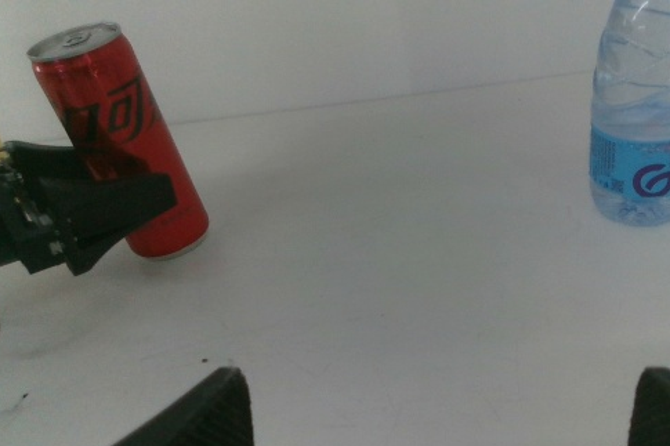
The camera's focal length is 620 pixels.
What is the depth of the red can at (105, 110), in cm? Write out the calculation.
Actual size ≈ 15.4 cm
Endpoints: (69, 29), (171, 256)
Size in pixels = √((171 − 69)² + (256 − 29)²) = 249 px
Depth = focal length × actual size / size in pixels = 620 × 15.4 / 249 = 38.3 cm
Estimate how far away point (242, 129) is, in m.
0.591
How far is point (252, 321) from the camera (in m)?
0.375
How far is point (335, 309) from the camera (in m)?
0.372
